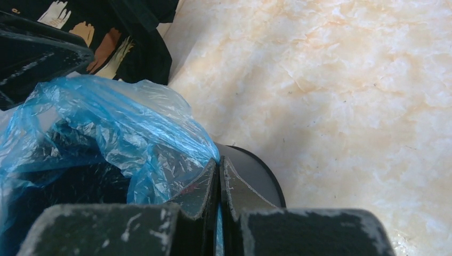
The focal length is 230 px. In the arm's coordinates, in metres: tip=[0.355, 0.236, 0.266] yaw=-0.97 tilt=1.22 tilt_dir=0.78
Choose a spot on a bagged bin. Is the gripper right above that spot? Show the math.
Bagged bin: at (105, 142)
Where the gripper would land: (290, 186)
Gap right in the image ≈ -0.085 m
Gap up in the image ≈ 0.017 m
Image right, in the arm's axes = (cos(yaw), sin(yaw)) = (cos(-0.97), sin(-0.97)) = (0.565, -0.825)
Image up, in the arm's axes = (-sin(yaw), cos(yaw)) = (0.825, 0.565)
Move = gap right * image right + gap up * image up = -0.085 * (0.565, -0.825) + 0.017 * (0.825, 0.565) = (-0.034, 0.080) m
Target = tip + move = (0.355, 0.236) + (-0.034, 0.080) = (0.321, 0.316) m
Distance to move = sqrt((-0.034)^2 + 0.080^2) = 0.087 m
Lined up (within 0.02 m)? 0.087 >= 0.02, so no
